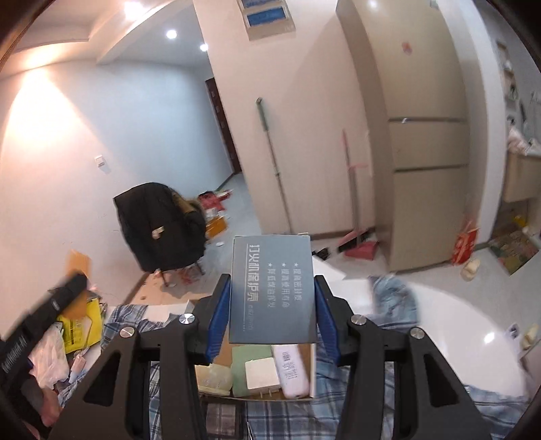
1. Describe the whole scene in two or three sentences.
Two dark gripper fingers hold a flat grey rectangular object above a table with a patterned cloth and an open box of small items. Behind the table is a room with white walls, a tall grey cabinet-like unit and a chair with a black garment over its back. Long-handled tools lean against the wall in the middle.
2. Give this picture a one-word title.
Grasp
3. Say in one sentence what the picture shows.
A gripper holds up a flat grey object over a cloth-covered table in a cluttered, white-walled room.
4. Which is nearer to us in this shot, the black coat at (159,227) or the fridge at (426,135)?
the fridge
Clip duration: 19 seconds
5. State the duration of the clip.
19 seconds
